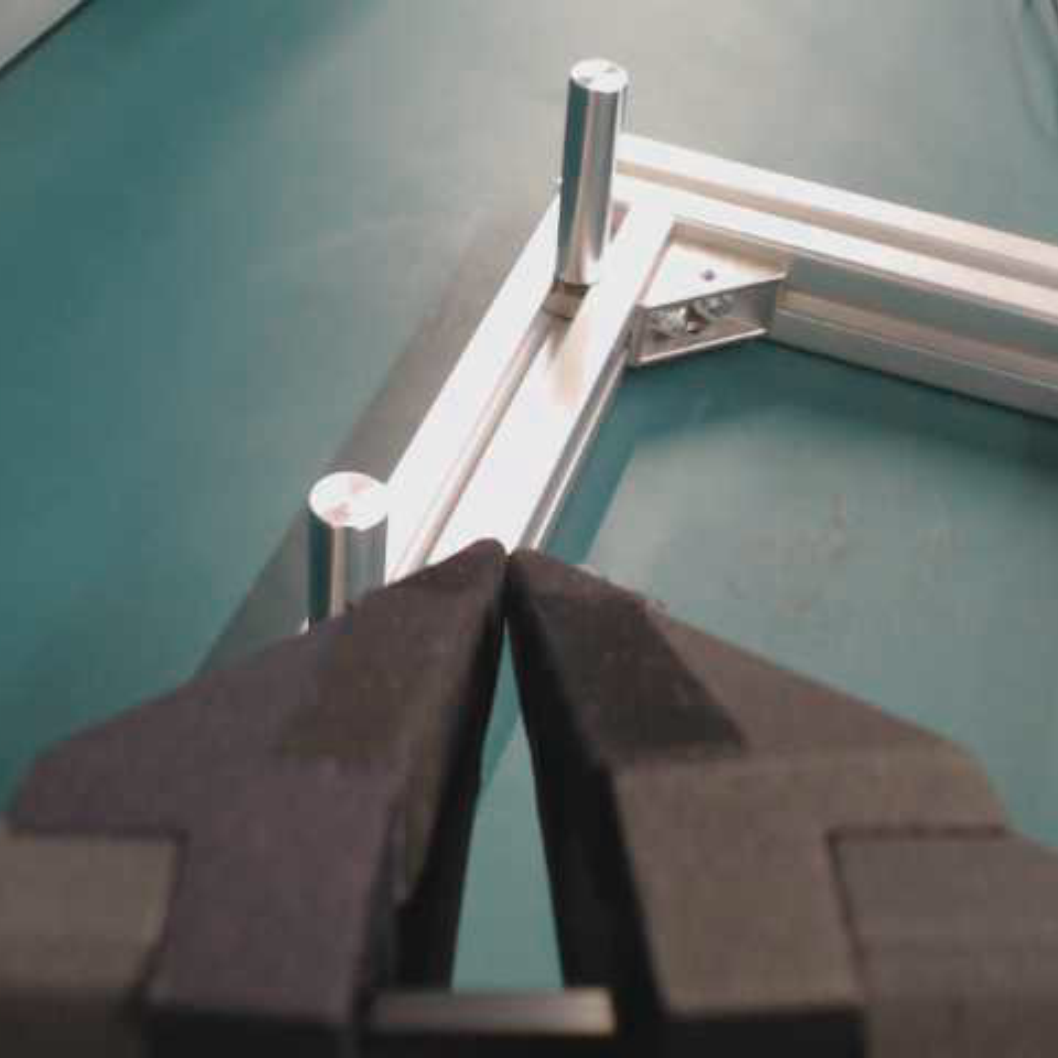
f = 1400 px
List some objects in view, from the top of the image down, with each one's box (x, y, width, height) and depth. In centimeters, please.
- silver metal cylinder: [555, 60, 73, 227]; 30.6 cm
- silver metal cylinder: [309, 472, 81, 152]; 20.5 cm

